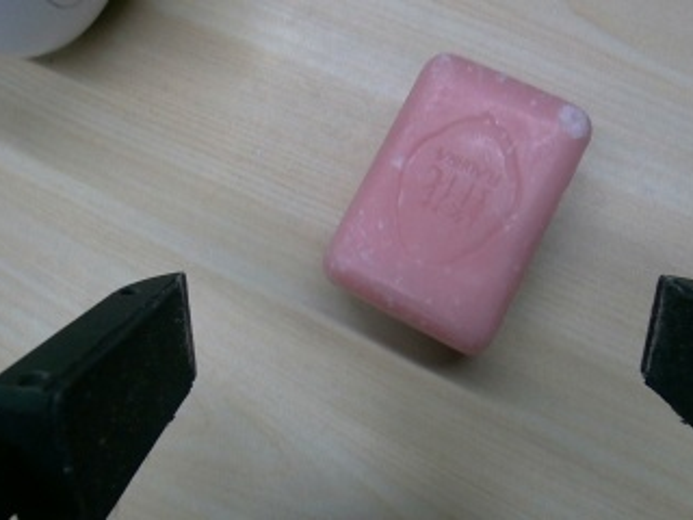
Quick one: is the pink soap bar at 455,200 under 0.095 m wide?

Yes

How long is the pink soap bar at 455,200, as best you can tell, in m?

Approximately 0.074 m

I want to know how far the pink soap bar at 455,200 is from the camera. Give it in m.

Approximately 0.127 m

